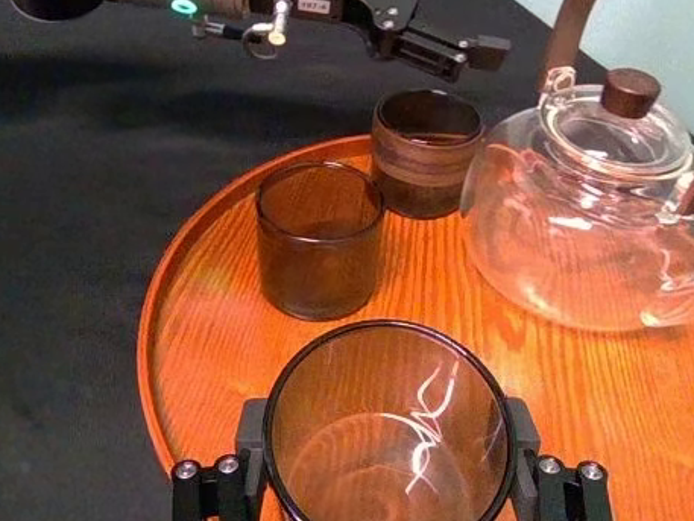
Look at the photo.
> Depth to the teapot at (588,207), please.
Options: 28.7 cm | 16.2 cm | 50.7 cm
28.7 cm
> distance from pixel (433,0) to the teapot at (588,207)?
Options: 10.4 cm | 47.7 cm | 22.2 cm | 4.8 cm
47.7 cm
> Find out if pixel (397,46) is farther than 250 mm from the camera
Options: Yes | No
Yes
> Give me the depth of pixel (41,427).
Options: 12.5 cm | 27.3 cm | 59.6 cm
27.3 cm
